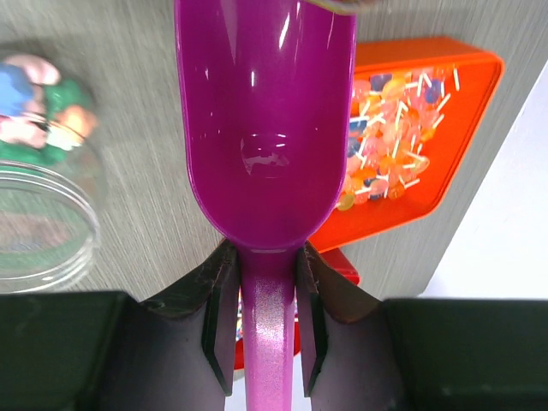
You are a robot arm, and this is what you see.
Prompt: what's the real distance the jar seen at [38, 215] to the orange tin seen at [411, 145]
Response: In the real scene, the jar seen at [38, 215] and the orange tin seen at [411, 145] are separated by 0.356 metres, point to point.

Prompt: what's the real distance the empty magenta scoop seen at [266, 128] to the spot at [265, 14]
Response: In the real scene, the empty magenta scoop seen at [266, 128] and the spot at [265, 14] are separated by 0.041 metres, point to point.

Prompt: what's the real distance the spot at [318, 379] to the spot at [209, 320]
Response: In the real scene, the spot at [318, 379] and the spot at [209, 320] are separated by 0.026 metres, point to point.

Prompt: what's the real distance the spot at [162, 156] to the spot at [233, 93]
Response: In the real scene, the spot at [162, 156] and the spot at [233, 93] are separated by 0.155 metres, point to point.

